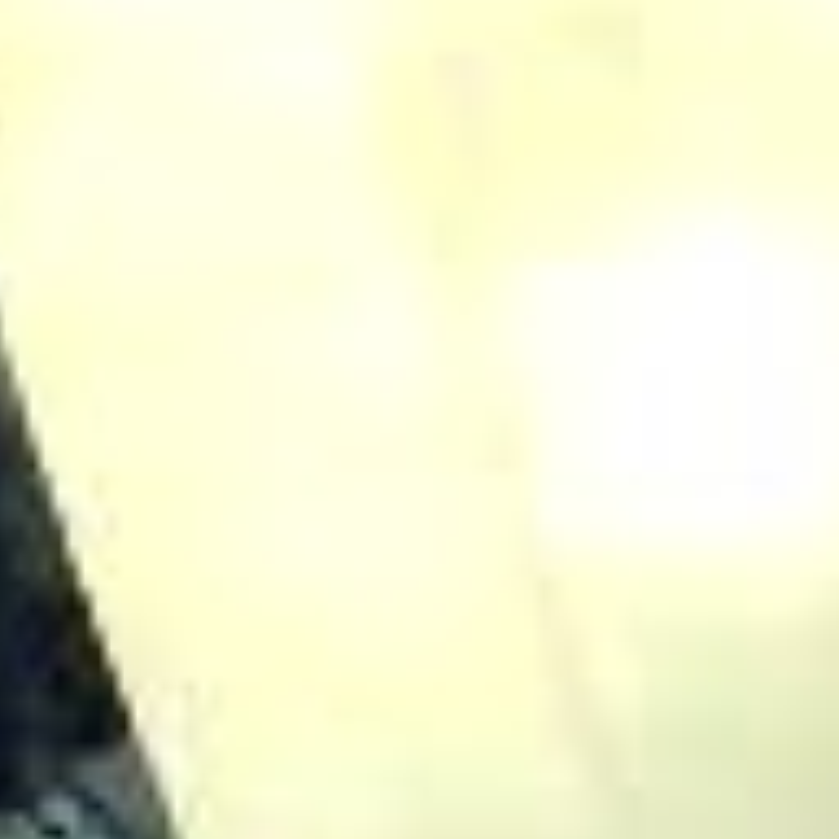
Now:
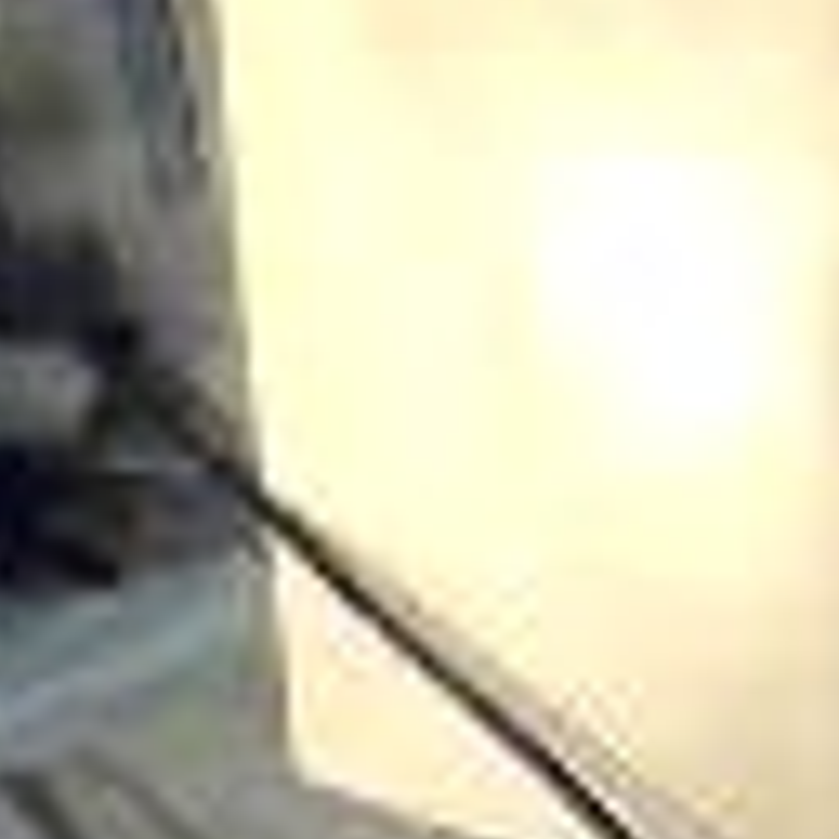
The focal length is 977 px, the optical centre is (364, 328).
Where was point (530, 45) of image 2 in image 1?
[288, 697]
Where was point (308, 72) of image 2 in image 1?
[172, 687]
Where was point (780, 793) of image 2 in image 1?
out of view
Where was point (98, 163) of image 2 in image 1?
hidden
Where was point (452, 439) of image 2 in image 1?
out of view
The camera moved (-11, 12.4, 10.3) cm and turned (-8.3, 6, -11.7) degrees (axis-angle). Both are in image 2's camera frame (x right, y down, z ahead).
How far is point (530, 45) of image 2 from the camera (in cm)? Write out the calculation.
Same point in image 1: (288, 697)
Lens distortion: too large to triangulate
Estimated depth ≈ 20.3 cm
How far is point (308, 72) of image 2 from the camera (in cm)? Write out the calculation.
Same point in image 1: (172, 687)
Lens distortion: too large to triangulate
Estimated depth ≈ 23.6 cm
